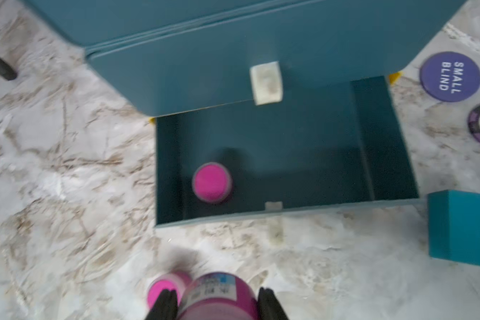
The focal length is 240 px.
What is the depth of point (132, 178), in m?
0.27
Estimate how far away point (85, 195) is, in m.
0.28
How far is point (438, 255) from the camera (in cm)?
19.1
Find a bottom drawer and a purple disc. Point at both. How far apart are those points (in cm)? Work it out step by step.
Bottom drawer: at (314, 151), depth ≈ 23.7 cm
Purple disc: at (448, 74), depth ≈ 22.8 cm
Offset across the image ≈ 14.1 cm
Depth offset = 23.7 - 22.8 = 0.9 cm
Total distance = √(offset across the image² + depth offset²) = √(14.1² + 0.9²) = 14.1 cm
